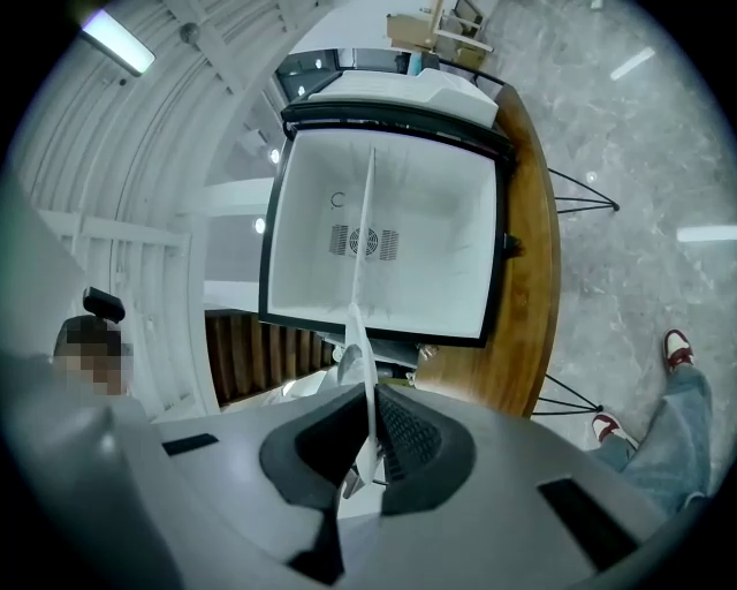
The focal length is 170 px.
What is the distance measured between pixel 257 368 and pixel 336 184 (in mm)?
2956

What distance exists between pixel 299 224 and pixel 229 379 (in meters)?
2.848

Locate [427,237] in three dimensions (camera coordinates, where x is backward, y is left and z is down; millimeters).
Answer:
(-493, -174, -188)

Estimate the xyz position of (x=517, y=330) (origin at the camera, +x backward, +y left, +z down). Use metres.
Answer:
(-0.300, -0.311, 0.063)

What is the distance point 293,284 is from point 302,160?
0.292m

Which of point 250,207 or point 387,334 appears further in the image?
point 250,207

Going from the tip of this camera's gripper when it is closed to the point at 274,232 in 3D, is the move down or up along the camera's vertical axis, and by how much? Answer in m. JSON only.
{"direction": "up", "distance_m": 0.190}

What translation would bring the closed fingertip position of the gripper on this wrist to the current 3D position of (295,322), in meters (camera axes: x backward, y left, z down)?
(-0.217, 0.139, -0.010)

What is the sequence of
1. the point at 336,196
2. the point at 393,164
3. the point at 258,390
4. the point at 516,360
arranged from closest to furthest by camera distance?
the point at 516,360 < the point at 393,164 < the point at 336,196 < the point at 258,390

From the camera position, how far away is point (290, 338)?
285.7 centimetres

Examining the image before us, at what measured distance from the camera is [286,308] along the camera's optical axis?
349mm

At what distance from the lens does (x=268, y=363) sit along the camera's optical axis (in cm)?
260.2

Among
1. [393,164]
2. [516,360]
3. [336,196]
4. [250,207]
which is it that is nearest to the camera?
[516,360]

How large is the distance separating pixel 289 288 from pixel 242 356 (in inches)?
102.41

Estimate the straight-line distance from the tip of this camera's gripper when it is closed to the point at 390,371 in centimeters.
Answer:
267.0

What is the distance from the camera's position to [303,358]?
3.153 meters

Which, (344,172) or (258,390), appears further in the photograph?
(258,390)

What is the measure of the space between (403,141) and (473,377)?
62.2cm

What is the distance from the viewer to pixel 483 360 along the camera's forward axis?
40.2 cm

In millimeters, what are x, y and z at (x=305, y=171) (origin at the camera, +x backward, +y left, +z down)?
(-349, 155, -311)

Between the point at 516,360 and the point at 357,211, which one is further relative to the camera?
the point at 357,211

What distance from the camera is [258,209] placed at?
1.299m

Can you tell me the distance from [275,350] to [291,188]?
289.3 cm

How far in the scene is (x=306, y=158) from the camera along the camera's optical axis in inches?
13.12

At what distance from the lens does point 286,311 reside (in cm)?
32.8

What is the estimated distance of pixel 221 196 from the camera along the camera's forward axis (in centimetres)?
116.9

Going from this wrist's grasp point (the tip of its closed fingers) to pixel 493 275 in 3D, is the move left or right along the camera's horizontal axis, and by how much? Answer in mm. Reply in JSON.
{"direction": "right", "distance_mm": 281}
